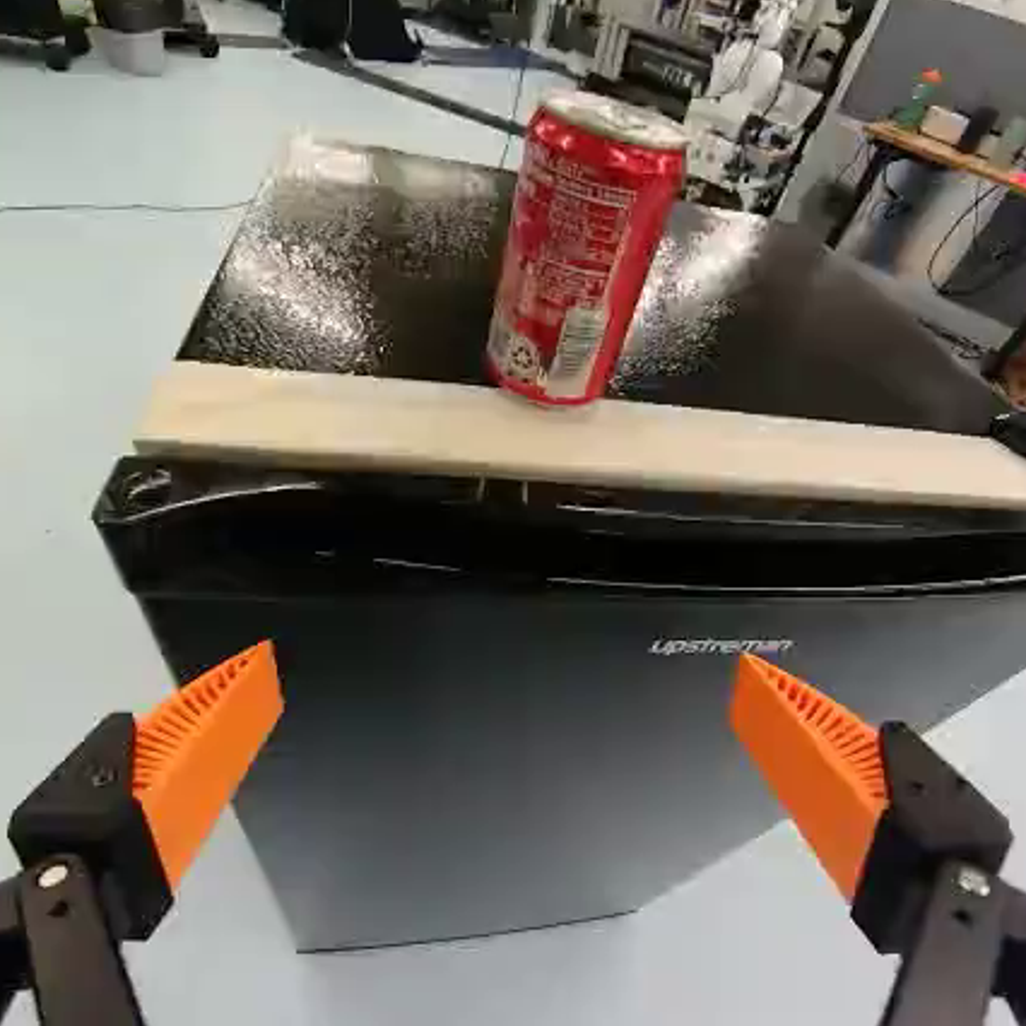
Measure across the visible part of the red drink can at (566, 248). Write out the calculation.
True size ≈ 5.5 cm
Edge pixels: (509, 228), (647, 277)
Apparent size = √((647 - 509)² + (277 - 228)²) = 146 px
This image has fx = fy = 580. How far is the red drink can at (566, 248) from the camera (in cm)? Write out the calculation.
Depth = focal length · true size / apparent size = 580 · 5.5 / 146 = 21.8 cm
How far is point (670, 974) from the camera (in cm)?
80.8
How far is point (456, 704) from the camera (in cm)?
27.4
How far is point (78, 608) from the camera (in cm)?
96.3
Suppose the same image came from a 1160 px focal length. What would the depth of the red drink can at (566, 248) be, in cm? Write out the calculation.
Depth = focal length · true size / apparent size = 1160 · 5.5 / 146 = 43.7 cm
